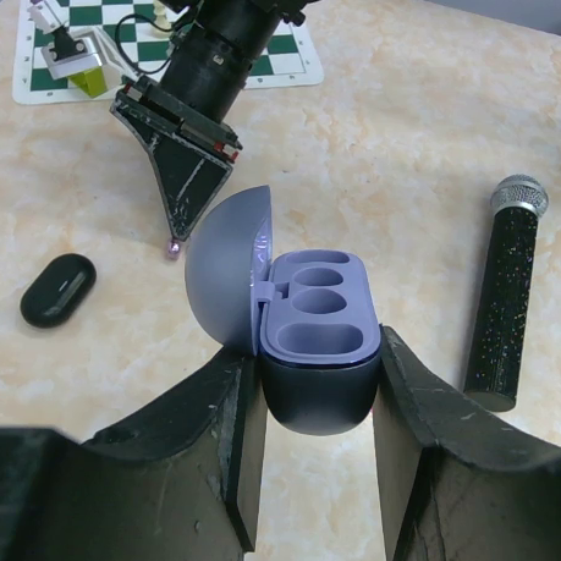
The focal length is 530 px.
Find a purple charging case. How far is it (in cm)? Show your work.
Position in the image: (285, 307)
Edges: (213, 209), (371, 404)
Size in the image = sqrt((371 - 213)**2 + (404 - 209)**2) = 251 px
True size ~ 5.6 cm
Depth = focal length * true size / size in the image = 530 * 5.6 / 251 = 11.8 cm
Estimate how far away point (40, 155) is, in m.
0.505
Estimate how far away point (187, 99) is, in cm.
40.1
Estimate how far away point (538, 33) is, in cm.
71.7
